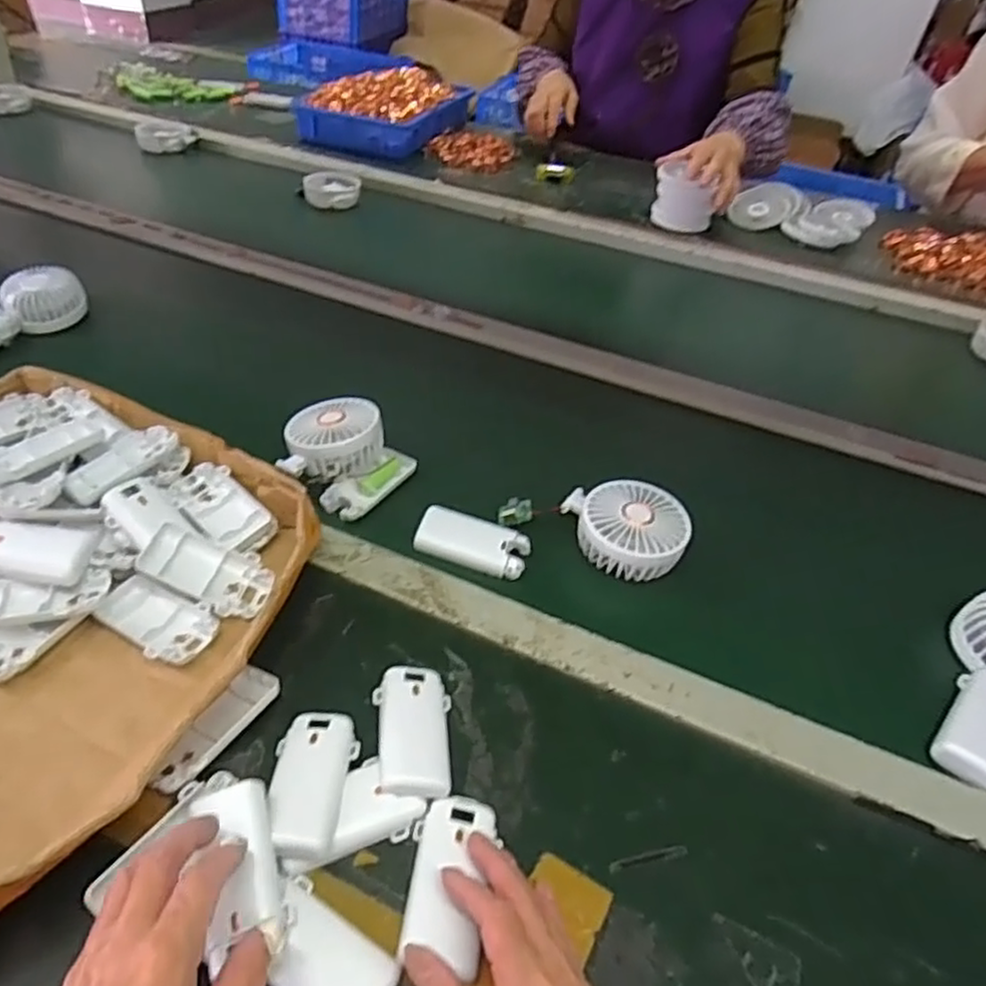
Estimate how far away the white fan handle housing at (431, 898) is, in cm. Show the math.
Endpoints: (479, 801), (450, 970)
Actual size ≈ 9.8 cm
Apparent size = √((479 - 450)² + (970 - 801)²) = 171 px
Focal length ≈ 700 px
Depth = focal length × actual size / apparent size = 700 × 9.8 / 171 = 40.1 cm
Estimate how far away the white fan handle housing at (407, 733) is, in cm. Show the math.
Endpoints: (409, 666), (411, 796)
Actual size ≈ 8.8 cm
Apparent size = √((411 - 409)² + (796 - 666)²) = 130 px
Depth = focal length × actual size / apparent size = 700 × 8.8 / 130 = 47.4 cm
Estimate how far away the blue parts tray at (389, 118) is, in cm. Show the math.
Endpoints: (295, 126), (471, 101)
Actual size ≈ 33.9 cm
Apparent size = √((471 - 295)² + (126 - 101)²) = 178 px
Depth = focal length × actual size / apparent size = 700 × 33.9 / 178 = 133.3 cm
